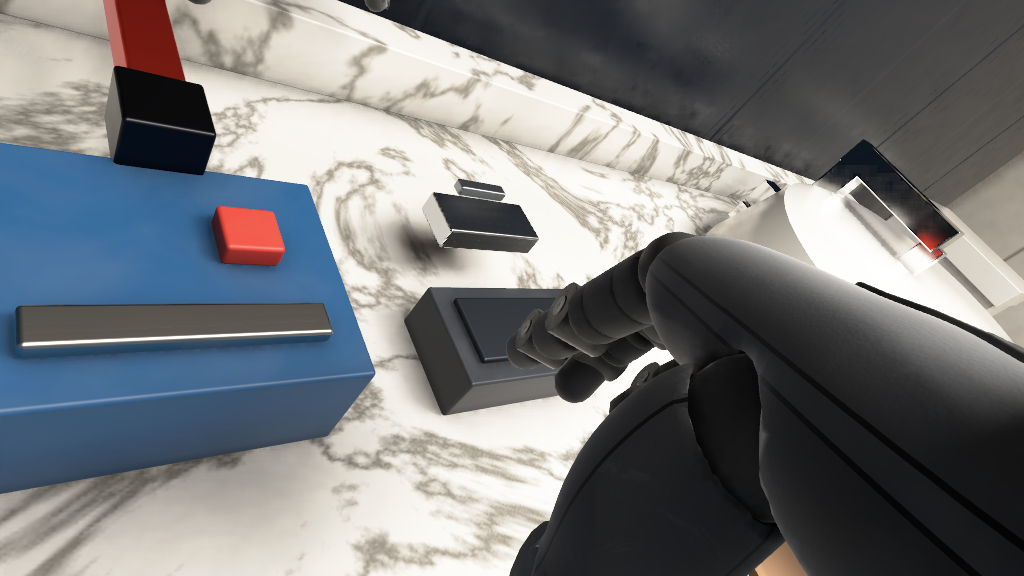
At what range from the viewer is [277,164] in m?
0.40

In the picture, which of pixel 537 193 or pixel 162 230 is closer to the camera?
pixel 162 230

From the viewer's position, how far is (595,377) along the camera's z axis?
210 millimetres

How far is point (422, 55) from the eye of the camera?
49.7 cm

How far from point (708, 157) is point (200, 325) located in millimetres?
772

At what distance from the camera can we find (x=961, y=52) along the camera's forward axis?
3.691ft

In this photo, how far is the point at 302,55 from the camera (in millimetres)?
445

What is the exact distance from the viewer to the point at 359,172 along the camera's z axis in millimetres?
443

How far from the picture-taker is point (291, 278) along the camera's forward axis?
262mm

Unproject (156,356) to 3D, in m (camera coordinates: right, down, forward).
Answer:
(-0.127, 0.024, 0.206)

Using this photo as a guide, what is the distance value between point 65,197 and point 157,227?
0.03 meters

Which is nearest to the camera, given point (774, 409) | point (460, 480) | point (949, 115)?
point (774, 409)

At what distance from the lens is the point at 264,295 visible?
0.25 metres

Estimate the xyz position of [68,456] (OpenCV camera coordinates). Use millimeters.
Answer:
(-156, 59, 203)

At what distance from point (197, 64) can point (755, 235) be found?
563 mm

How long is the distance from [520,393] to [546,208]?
26.2cm

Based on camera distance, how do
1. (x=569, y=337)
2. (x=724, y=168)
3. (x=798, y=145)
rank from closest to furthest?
1. (x=569, y=337)
2. (x=724, y=168)
3. (x=798, y=145)

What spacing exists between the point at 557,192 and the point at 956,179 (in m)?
1.82

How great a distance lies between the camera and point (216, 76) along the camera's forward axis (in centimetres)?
42.0

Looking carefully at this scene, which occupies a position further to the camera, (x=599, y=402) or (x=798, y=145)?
(x=798, y=145)

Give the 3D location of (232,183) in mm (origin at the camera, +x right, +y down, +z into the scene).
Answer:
(-135, -51, 279)

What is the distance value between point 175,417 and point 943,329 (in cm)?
23.1

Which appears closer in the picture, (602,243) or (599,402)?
(599,402)
